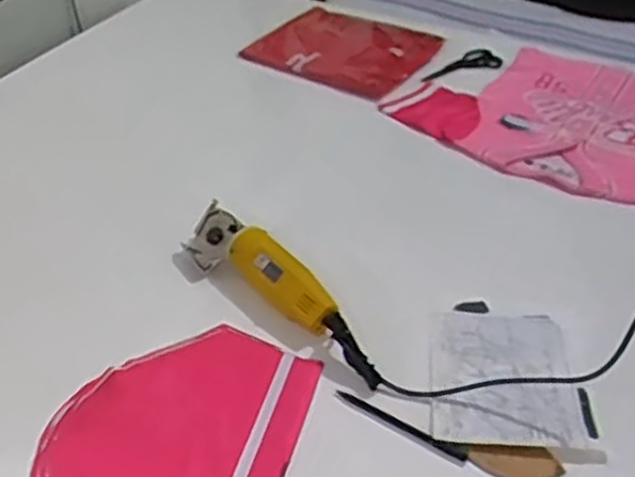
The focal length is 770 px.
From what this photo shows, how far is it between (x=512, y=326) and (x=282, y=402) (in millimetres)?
320

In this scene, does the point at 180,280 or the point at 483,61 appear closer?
the point at 180,280

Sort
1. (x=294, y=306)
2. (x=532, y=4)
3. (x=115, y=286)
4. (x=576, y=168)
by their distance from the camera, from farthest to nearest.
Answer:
(x=532, y=4) → (x=576, y=168) → (x=115, y=286) → (x=294, y=306)

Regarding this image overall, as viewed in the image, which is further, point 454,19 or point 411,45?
point 454,19

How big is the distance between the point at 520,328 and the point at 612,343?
63.2 cm

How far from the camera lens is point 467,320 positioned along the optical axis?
0.95 meters

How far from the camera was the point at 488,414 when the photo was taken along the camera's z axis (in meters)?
0.85

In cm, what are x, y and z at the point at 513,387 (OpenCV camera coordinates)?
(21.6, 16.4, 85.3)

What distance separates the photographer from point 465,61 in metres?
1.55

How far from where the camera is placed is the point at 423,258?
5.187 ft

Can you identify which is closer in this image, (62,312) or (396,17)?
(62,312)

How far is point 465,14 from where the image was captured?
1.97 m

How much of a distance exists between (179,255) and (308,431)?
0.33m

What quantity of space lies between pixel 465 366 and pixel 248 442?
27.5 centimetres

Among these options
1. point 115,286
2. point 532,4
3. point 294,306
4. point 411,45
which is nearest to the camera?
point 294,306

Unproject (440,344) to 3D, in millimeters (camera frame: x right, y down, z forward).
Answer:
(147, 127, 930)

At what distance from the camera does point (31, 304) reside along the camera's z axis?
116.7cm

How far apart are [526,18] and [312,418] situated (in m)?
1.46

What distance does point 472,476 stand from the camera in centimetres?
78.4

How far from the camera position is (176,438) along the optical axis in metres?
0.82

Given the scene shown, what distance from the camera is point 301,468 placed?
2.590ft

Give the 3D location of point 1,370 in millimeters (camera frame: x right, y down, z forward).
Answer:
(-458, 192, 1123)

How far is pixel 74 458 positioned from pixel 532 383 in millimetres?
490
